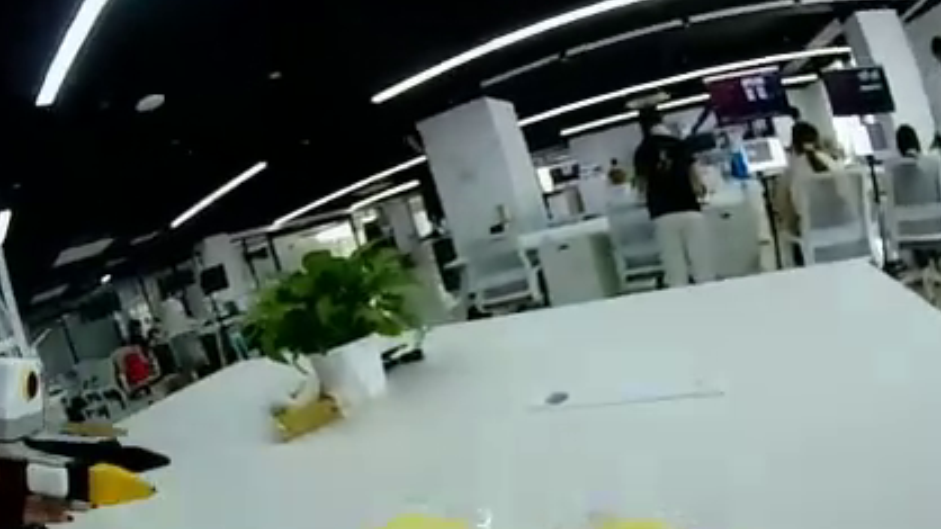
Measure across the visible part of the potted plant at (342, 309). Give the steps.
Physical size ≈ 29.8 cm
Endpoints: (306, 367), (382, 247)
Apparent size = √((382 − 306)² + (367 − 247)²) = 142 px
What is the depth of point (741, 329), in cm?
68.7
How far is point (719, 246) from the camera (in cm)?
261.9
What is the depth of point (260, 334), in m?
1.015
